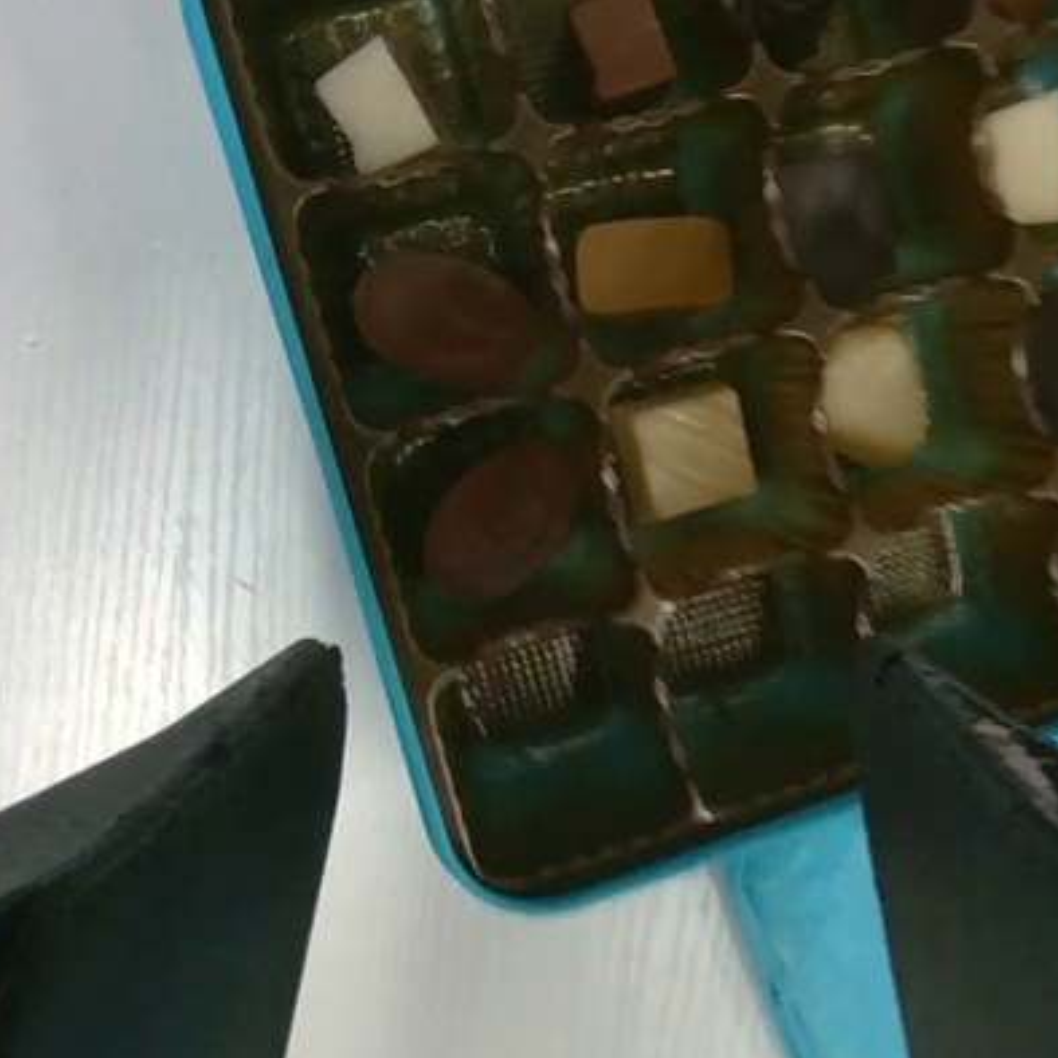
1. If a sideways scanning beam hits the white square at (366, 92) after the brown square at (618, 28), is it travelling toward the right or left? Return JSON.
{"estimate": "left"}
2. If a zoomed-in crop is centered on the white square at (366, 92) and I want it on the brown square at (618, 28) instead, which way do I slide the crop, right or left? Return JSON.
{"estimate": "right"}
